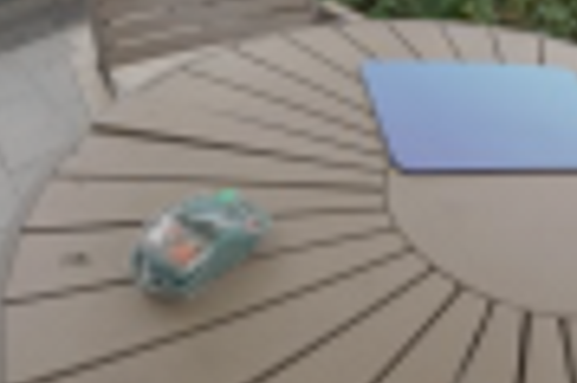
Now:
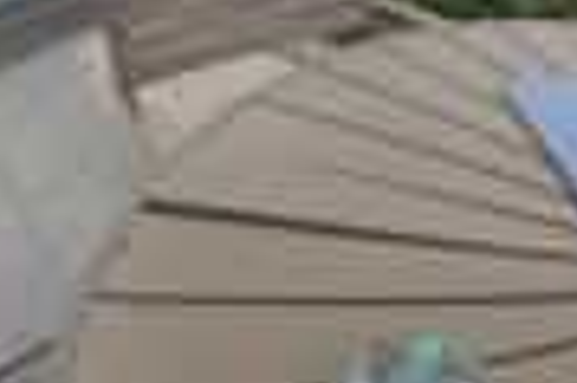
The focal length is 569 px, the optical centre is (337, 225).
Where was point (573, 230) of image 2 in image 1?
[368, 152]
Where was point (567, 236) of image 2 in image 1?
[362, 156]
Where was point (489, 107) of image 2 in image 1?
[345, 77]
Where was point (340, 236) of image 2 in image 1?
[210, 150]
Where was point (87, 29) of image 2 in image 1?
[79, 21]
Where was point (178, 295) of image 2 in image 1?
[101, 176]
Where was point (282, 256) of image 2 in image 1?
[169, 158]
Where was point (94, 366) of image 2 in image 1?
[43, 210]
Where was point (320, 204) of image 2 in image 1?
[202, 131]
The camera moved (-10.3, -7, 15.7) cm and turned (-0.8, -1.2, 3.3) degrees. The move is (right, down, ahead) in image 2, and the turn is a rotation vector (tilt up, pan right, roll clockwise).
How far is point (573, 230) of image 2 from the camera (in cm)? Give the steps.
Same point in image 1: (368, 152)
Lens distortion: too large to triangulate
Estimated depth ≈ 31.4 cm
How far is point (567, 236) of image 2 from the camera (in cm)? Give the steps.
Same point in image 1: (362, 156)
Lens distortion: too large to triangulate
Estimated depth ≈ 30.7 cm
